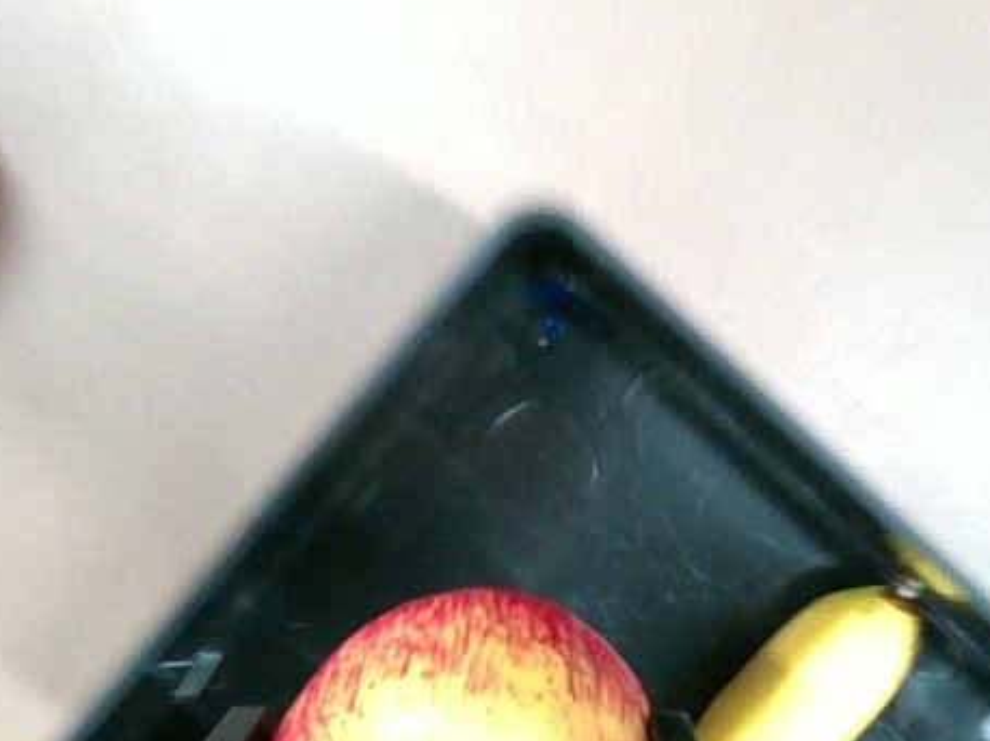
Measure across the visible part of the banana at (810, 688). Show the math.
Physical span ≈ 4.3 cm
Endpoints: (764, 647), (860, 733)
Span in the image = √((860 - 764)² + (733 - 647)²) = 129 px
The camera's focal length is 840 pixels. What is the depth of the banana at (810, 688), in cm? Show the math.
Distance from the camera = focal length × physical span / span in the image = 840 × 4.3 / 129 = 28.0 cm
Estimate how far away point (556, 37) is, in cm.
27.7
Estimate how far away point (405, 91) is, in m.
0.284
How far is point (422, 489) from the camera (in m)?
0.310
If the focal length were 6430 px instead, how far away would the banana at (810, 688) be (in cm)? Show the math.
Distance from the camera = focal length × physical span / span in the image = 6430 × 4.3 / 129 = 214.3 cm
